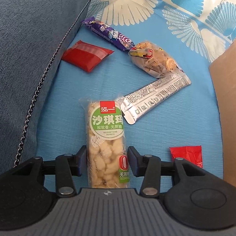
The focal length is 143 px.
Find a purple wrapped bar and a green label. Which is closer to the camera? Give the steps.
Purple wrapped bar: at (107, 34), depth ~ 23.0 cm
Green label: at (107, 122), depth ~ 14.6 cm
Depths: 14.6 < 23.0
Closer: green label
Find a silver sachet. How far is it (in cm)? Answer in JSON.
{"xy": [155, 99], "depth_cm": 20.8}
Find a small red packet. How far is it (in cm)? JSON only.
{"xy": [86, 56], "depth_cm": 21.9}
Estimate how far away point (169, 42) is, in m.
0.285
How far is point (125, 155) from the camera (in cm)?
13.5
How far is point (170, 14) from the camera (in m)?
0.309
